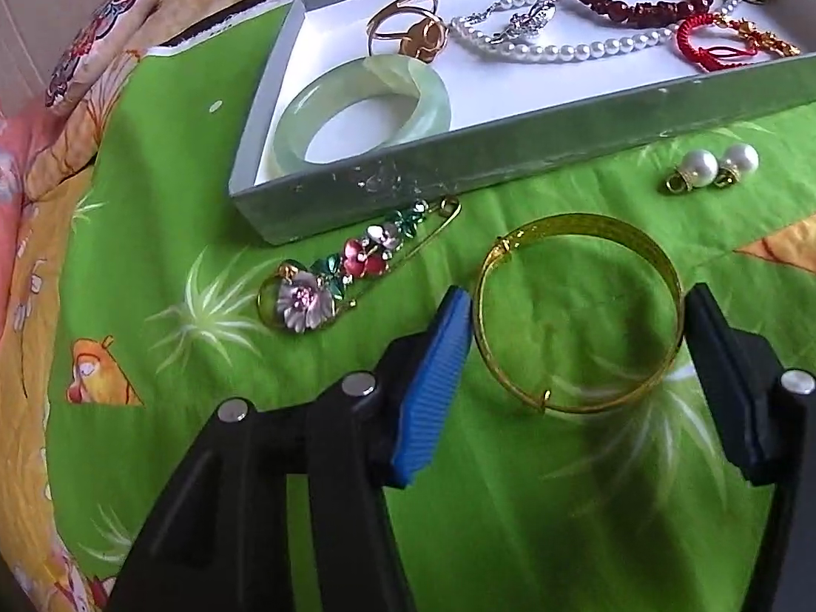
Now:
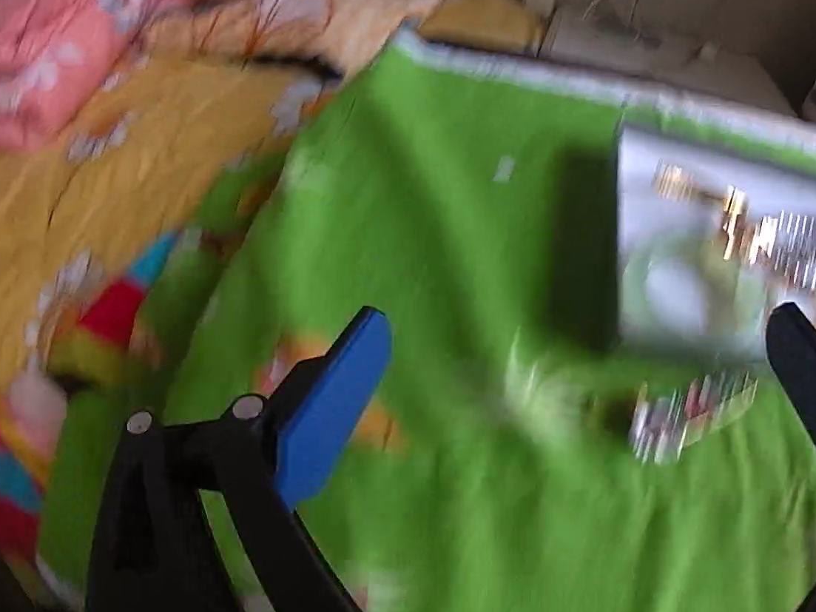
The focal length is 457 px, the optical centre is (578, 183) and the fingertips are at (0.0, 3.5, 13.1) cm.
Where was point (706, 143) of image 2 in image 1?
out of view
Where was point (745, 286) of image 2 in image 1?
[420, 76]
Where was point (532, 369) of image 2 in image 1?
[213, 286]
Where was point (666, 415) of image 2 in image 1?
[320, 274]
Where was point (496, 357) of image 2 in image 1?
[180, 290]
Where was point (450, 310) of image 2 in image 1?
[156, 263]
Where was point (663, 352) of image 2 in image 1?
[296, 203]
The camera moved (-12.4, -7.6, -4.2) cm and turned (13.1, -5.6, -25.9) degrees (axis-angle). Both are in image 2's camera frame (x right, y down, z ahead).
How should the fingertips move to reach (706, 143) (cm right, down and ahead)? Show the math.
In image 1: out of view, so can't triangulate
Depth by eye ≈ 31.5 cm
Right of the camera ≈ 9.1 cm
Down from the camera ≈ -2.8 cm
From the fingertips = (right, down, depth) - fingertips = (9.1, -2.8, 31.5) - (0.0, 3.5, 13.1) = (9.1, -6.3, 18.4) cm
Between the fingers? no
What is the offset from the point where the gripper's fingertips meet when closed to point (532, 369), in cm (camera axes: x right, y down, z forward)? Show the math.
In image 1: (213, 286)
Lens distortion: too large to triangulate
Depth by eye ≈ 18.6 cm
Right of the camera ≈ -2.0 cm
Down from the camera ≈ 8.1 cm
From the fingertips = (right, down, depth) - fingertips = (-2.0, 8.1, 18.6) - (0.0, 3.5, 13.1) = (-2.0, 4.6, 5.5) cm
Between the fingers? no
